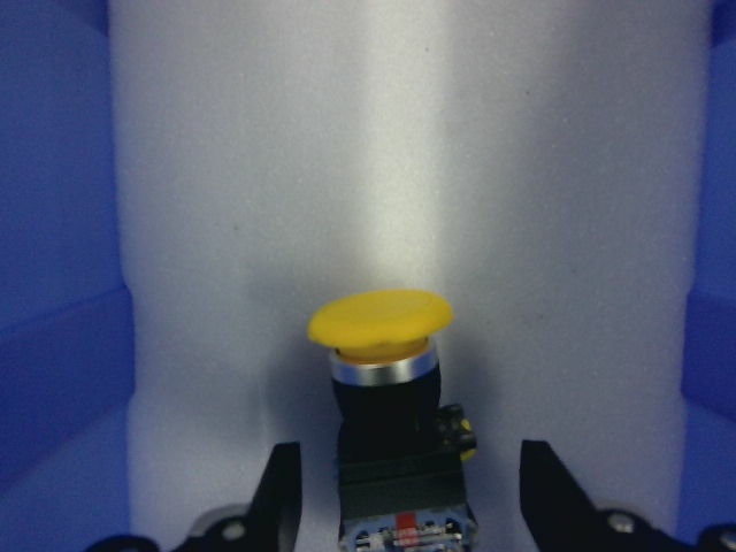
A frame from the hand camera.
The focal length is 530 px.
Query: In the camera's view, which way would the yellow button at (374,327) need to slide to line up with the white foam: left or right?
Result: Right.
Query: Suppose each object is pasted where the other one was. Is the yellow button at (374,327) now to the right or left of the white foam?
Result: Right.
